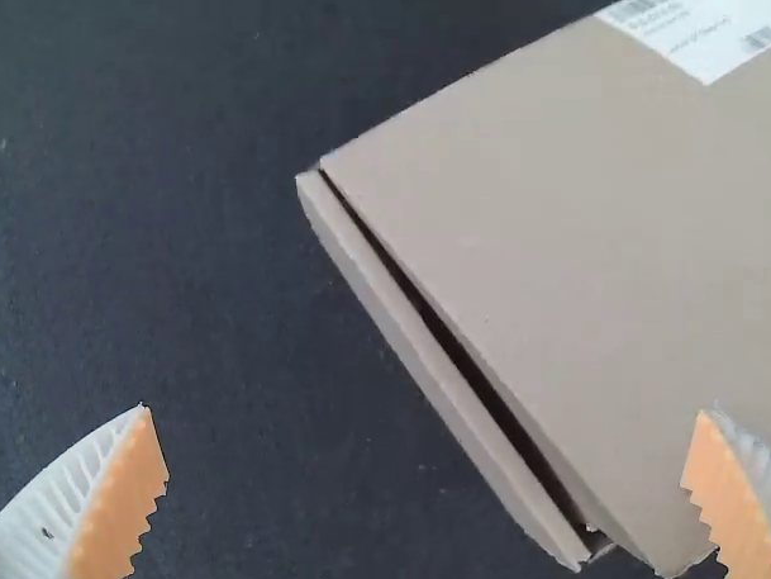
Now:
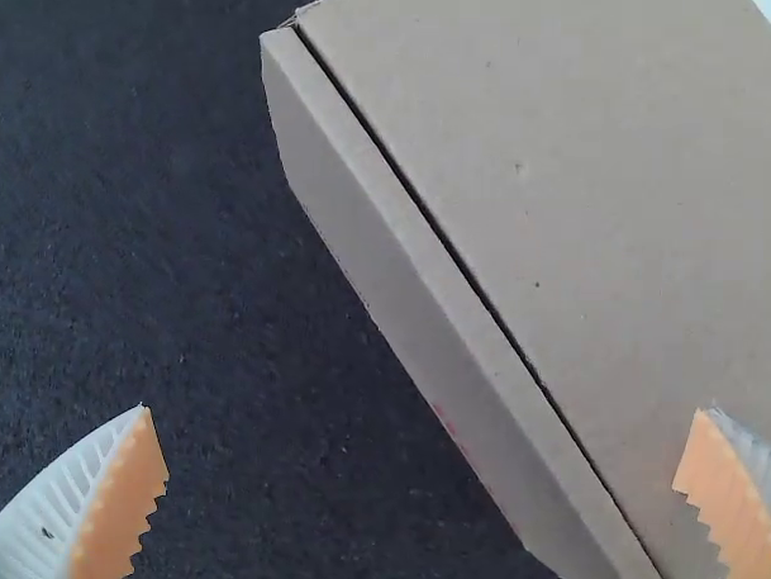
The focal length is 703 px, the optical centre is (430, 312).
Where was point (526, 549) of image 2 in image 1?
[506, 510]
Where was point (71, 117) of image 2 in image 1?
[135, 181]
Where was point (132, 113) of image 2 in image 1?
[188, 179]
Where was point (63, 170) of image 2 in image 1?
[134, 226]
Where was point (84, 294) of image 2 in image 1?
[160, 327]
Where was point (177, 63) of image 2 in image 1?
[222, 136]
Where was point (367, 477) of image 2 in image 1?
[386, 459]
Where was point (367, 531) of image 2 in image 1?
[387, 500]
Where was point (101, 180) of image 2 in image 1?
[168, 235]
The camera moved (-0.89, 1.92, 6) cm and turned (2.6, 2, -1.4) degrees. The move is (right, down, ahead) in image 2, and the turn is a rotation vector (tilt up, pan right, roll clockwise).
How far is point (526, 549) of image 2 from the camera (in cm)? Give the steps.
Match in image 1: (506, 510)
Lens distortion: too large to triangulate
Depth by eye: about 18.9 cm
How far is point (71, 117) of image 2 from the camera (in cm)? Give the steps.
Match in image 1: (135, 181)
Lens distortion: too large to triangulate
Depth by eye: about 18.7 cm
